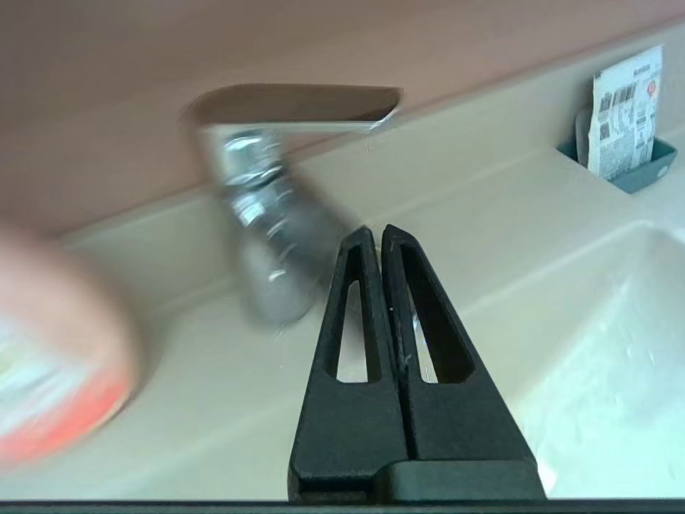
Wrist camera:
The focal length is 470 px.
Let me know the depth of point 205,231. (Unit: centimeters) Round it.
31
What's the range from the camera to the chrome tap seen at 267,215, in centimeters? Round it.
25
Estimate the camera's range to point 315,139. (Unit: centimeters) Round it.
33
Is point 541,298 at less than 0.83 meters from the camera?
Yes.
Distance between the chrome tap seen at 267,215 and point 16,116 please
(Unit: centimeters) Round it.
14
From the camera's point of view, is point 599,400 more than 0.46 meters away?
No.
